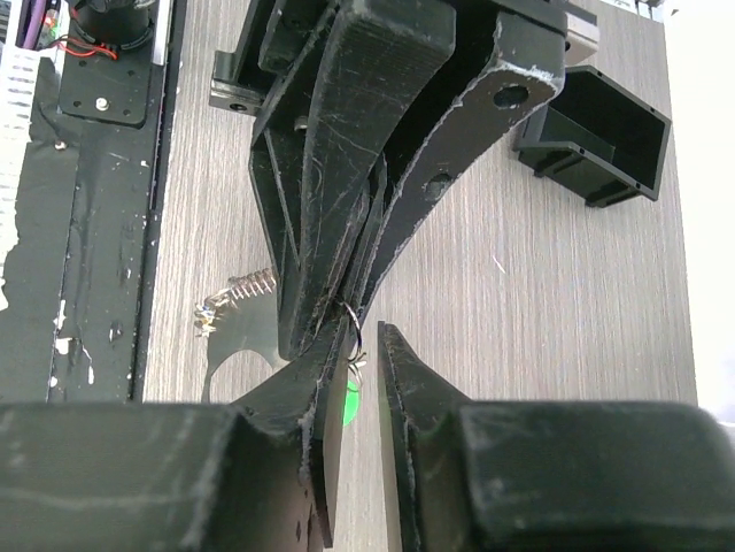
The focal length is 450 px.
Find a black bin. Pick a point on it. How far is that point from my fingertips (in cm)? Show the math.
Where the fingertips would meet: pixel (360, 330), depth ≈ 14.9 cm
Black bin: pixel (596, 132), depth ≈ 61.0 cm
Forward = object depth - fingertip depth = 61.0 - 14.9 = 46.1 cm
Right of the fingertips ≈ 31.4 cm
Down from the fingertips ≈ -21.3 cm
Total distance = sqrt(forward^2 + right^2 + down^2) = sqrt(46.1^2 + 31.4^2 + (-21.3)^2) = 59.7 cm
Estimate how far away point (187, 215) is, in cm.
42.9
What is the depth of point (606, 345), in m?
0.577
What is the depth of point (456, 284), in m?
0.515
